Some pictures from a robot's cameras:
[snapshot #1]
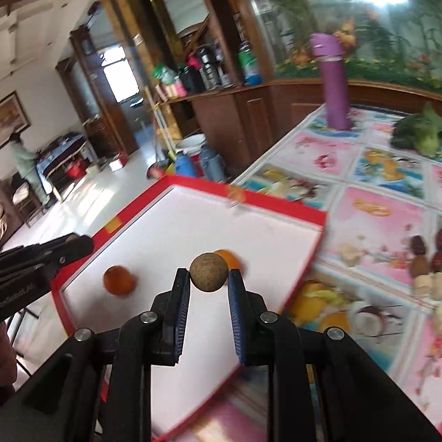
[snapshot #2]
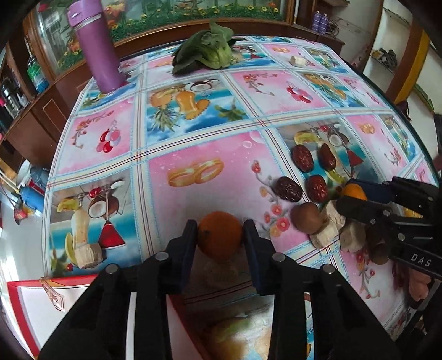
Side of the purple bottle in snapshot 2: left.
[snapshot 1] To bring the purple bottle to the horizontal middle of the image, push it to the left.
